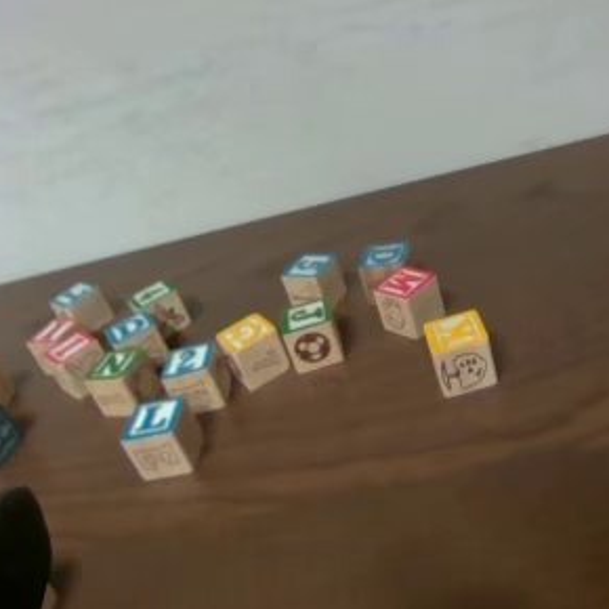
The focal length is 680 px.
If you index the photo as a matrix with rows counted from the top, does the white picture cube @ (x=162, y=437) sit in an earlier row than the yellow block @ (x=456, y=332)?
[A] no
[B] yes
[A]

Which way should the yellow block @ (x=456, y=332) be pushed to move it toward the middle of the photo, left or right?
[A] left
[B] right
[A]

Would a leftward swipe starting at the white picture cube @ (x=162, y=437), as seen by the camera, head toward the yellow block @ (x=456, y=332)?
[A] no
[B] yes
[A]

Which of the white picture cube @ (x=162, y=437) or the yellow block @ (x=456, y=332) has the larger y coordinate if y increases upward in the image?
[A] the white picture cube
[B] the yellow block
[B]

